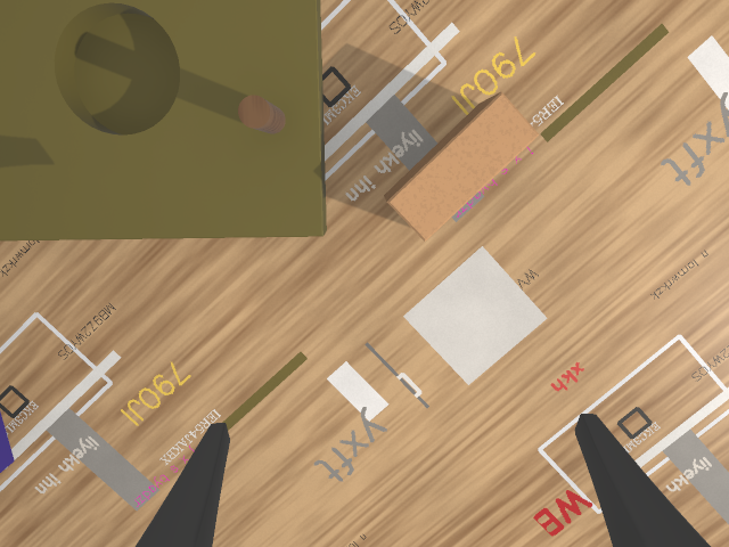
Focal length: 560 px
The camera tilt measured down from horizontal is 79 deg.
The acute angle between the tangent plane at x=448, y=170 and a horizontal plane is 0 deg.
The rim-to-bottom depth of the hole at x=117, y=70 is 16mm.
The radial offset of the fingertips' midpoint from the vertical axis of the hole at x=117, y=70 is 144mm.
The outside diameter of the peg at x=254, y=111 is 11mm.
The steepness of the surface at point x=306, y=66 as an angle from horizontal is 0 deg.
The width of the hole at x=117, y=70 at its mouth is 50mm.
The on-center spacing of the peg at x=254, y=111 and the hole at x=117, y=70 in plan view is 64mm.
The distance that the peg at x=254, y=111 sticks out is 37mm.
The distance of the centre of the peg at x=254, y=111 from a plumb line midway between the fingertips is 89mm.
